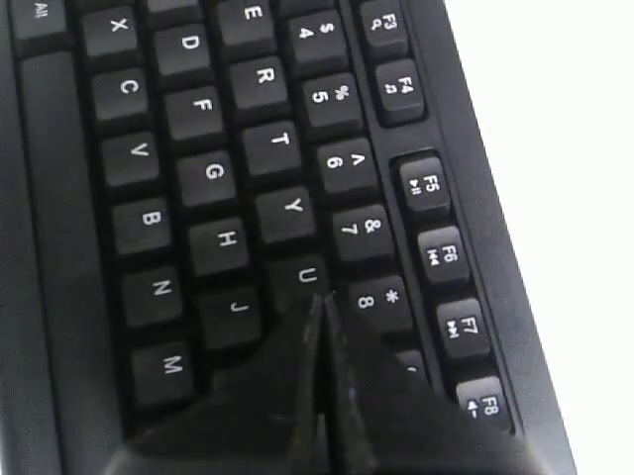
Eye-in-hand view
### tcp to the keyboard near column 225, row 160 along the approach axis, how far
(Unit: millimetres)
30 millimetres

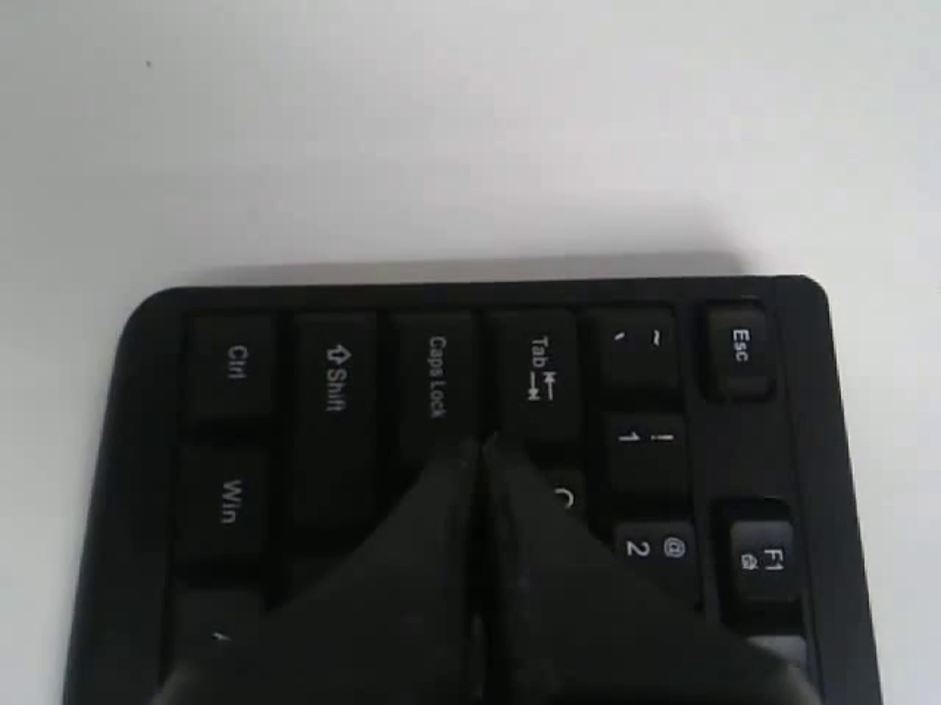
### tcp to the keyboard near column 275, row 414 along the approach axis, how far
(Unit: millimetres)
20 millimetres

